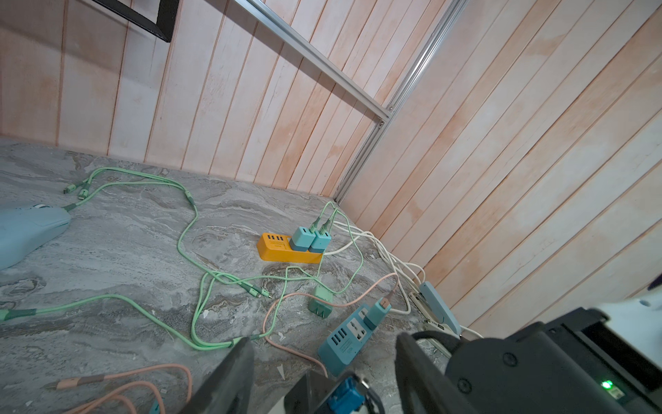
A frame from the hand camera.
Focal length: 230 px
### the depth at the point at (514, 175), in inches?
Approximately 25.4 inches

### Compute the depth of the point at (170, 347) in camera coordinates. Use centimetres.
Approximately 27.3 centimetres

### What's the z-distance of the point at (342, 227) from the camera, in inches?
Approximately 30.4 inches

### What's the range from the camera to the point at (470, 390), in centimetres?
Approximately 12.2 centimetres

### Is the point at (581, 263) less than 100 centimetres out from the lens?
Yes

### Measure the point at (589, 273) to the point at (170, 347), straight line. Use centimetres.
Approximately 85.4 centimetres

